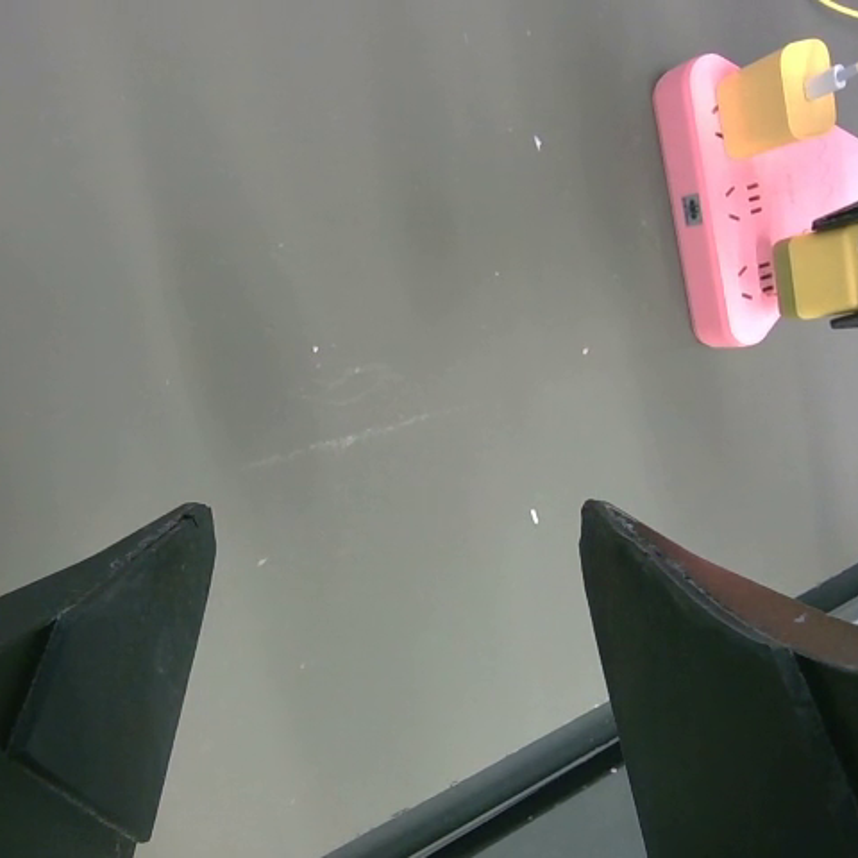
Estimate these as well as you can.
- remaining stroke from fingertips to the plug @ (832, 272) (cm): 18.2
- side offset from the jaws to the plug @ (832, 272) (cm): 20.2 to the right
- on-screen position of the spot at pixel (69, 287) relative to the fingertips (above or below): above
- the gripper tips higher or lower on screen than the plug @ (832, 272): lower
